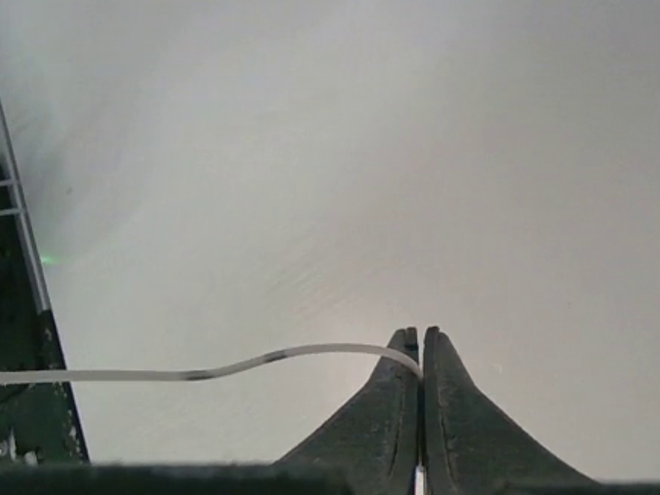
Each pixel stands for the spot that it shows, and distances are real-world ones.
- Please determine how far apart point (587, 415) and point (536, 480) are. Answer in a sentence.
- As the crow flies, point (587, 415) to point (536, 480) is 21.8 centimeters.
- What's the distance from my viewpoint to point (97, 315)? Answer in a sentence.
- Point (97, 315) sits 47.1 centimeters from the camera.
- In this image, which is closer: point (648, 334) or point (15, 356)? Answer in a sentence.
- Measured from the camera, the closer of point (648, 334) and point (15, 356) is point (648, 334).
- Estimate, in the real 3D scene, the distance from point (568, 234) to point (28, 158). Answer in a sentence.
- Taking depth into account, point (568, 234) and point (28, 158) are 43.6 centimeters apart.
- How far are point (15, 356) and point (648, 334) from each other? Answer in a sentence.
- The distance of point (15, 356) from point (648, 334) is about 43.5 centimeters.
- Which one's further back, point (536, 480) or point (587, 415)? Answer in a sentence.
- Of the two, point (536, 480) and point (587, 415), the farther is point (587, 415).
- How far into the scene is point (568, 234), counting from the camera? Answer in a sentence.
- In this image, the depth of point (568, 234) is roughly 27.9 centimeters.
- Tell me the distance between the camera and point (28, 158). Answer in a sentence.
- As far as I can tell, point (28, 158) is 54.9 centimeters from the camera.
